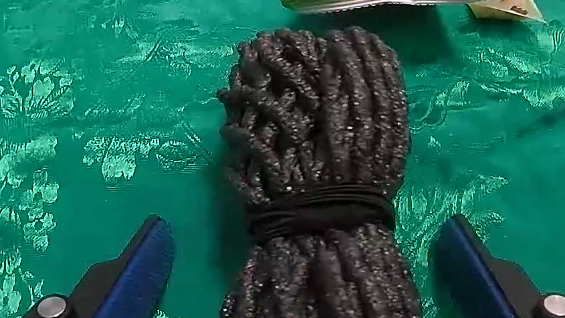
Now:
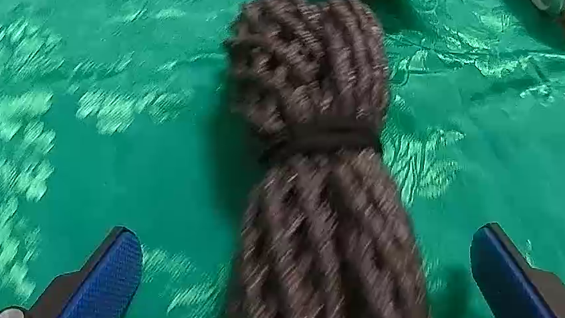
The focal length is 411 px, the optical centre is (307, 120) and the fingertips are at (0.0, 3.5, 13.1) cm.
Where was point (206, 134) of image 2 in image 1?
[211, 186]
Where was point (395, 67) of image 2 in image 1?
[431, 104]
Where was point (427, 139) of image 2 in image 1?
[464, 188]
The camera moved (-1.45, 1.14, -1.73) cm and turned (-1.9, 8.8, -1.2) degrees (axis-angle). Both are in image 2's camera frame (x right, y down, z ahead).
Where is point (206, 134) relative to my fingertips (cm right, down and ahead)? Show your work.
Match in image 1: (211, 186)
Lens distortion: small
With the camera's turn undone = (211, 186) rotated by (1.9, -8.8, 1.2) degrees = (141, 172)
Shift in x = 141 − 206 = -65 px
Pixels from centre = 141 − 307 = -166 px
Depth = (focal length × move right − pixels from centre × move ahead) ÷ shift = (411 × (-1.45) − (-166) × (-1.73)) ÷ (-65) = (-595.95 − 287.18) ÷ (-65) = -883.13 ÷ (-65) = 13.6 cm
Right of the camera = (x − centre x) × depth ÷ focal length = (206 − 307) × 13.6 ÷ 411 = -3.3 cm
Down from the camera = (y − centre y) × depth ÷ focal length = (134 − 120) × 13.6 ÷ 411 = 0.5 cm
Offset = (right, down, depth) − fingertips = (-3.3, 0.5, 13.6) − (0.0, 3.5, 13.1) = (-3.3, -3.0, 0.5) cm
Between the fingers? no
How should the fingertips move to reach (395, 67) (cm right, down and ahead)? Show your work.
Match in image 1: (431, 104)
Lens distortion: small
With the camera's turn undone = (431, 104) rotated by (1.9, -8.8, 1.2) degrees = (365, 93)
Shift in x = 365 − 395 = -30 px
Pixels from centre = 365 − 307 = 58 px
Depth = (focal length × move right − pixels from centre × move ahead) ÷ shift = (411 × (-1.45) − 58 × (-1.73)) ÷ (-30) = (-595.95 − (-100.34)) ÷ (-30) = -495.61 ÷ (-30) = 16.5 cm
Right of the camera = (x − centre x) × depth ÷ focal length = (395 − 307) × 16.5 ÷ 411 = 3.5 cm
Down from the camera = (y − centre y) × depth ÷ focal length = (67 − 120) × 16.5 ÷ 411 = -2.1 cm
Offset = (right, down, depth) − fingertips = (3.5, -2.1, 16.5) − (0.0, 3.5, 13.1) = (3.5, -5.6, 3.4) cm
Between the fingers? no
